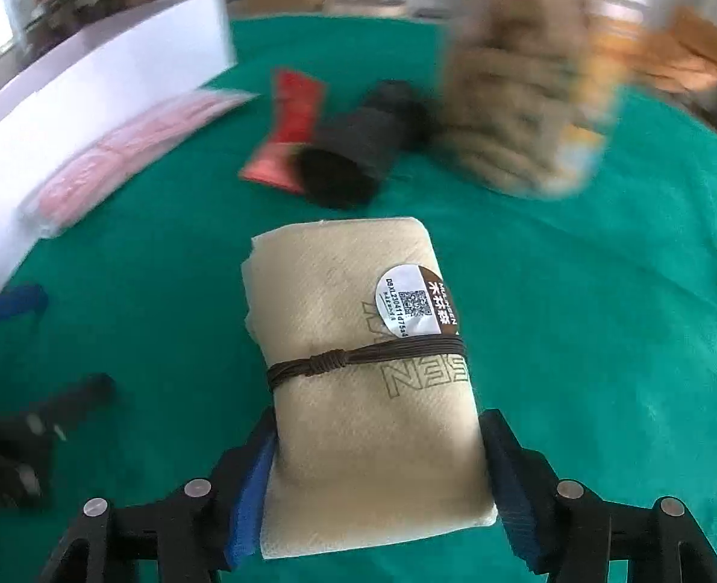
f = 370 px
> When you look at this picture and think about how far things are from the camera, which would you say is nearer, point (432, 556) or point (187, 143)? Use a full sentence.
Comparing point (432, 556) and point (187, 143), the smaller distance from the camera belongs to point (432, 556).
> Who is nearer to the camera, point (608, 383) or point (470, 539)? Use a full sentence.
Between point (470, 539) and point (608, 383), the nearer to the camera turns out to be point (470, 539).
> Say the depth of point (133, 492). Use a full sentence.
The camera sees point (133, 492) at a depth of 11.3 cm.
> distance from camera to point (467, 435)? Use a full sentence.
The camera is separated from point (467, 435) by 9.1 cm.
> Estimate the distance between the camera and point (78, 343). Use a full sentence.
In this image, the depth of point (78, 343) is roughly 15.3 cm.
> What's the spatial distance between point (470, 539) and point (608, 383)? Use a full sentence.
The real-world distance between point (470, 539) and point (608, 383) is approximately 8.6 cm.
